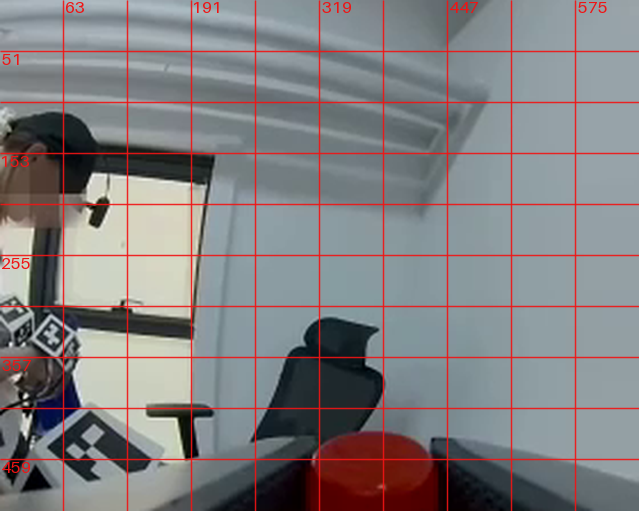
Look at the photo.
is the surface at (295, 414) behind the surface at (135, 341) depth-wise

No.

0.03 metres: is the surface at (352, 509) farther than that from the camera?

Yes.

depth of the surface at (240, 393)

Roughly 1.56 metres.

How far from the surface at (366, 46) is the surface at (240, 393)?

Roughly 1.55 metres.

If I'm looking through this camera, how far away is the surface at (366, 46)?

Roughly 1.12 metres.

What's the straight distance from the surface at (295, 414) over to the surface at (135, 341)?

Roughly 0.96 metres.

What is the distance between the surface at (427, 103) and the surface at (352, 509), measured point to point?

Roughly 1.57 metres.

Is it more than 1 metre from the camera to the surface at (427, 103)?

Yes.

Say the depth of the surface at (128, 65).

Roughly 1.32 metres.

